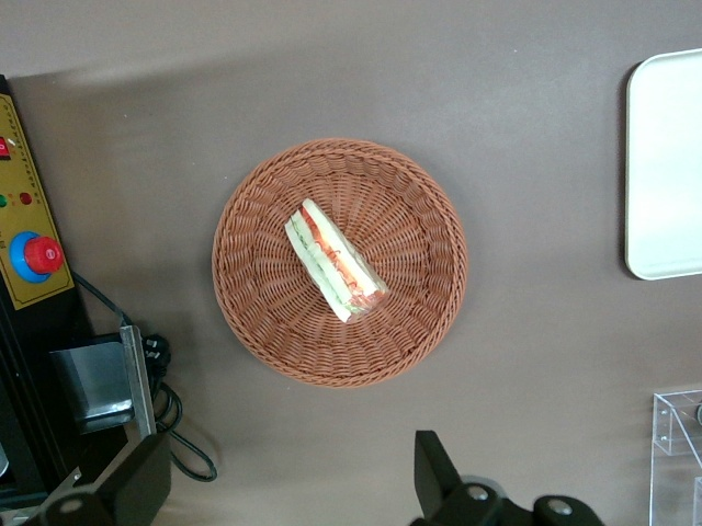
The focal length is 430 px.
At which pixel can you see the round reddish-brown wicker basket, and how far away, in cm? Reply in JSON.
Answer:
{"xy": [428, 318], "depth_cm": 51.6}

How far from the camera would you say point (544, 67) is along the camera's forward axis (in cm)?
49.2

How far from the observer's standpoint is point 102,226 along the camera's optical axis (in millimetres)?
533

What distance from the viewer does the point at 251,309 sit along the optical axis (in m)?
0.526

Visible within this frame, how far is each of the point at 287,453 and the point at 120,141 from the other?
0.465 meters

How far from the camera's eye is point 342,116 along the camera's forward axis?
19.86 inches

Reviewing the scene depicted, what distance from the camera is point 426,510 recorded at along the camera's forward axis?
12.5cm

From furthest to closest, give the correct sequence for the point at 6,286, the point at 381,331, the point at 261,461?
the point at 261,461, the point at 381,331, the point at 6,286

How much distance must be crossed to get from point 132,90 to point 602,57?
0.551 metres

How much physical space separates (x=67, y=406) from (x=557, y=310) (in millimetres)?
607

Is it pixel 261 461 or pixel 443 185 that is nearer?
pixel 443 185

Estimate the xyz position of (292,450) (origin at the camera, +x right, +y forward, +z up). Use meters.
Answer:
(-0.087, 0.600, -0.258)

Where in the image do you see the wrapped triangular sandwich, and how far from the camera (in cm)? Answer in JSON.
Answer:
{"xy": [335, 262], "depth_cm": 46.1}

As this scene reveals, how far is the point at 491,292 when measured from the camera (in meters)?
0.549

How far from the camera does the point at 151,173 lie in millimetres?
520

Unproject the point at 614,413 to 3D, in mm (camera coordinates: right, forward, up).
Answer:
(361, 585, -201)

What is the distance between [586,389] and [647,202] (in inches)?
10.15

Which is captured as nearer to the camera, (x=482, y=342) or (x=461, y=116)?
(x=461, y=116)

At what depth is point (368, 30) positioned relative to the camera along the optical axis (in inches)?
19.10
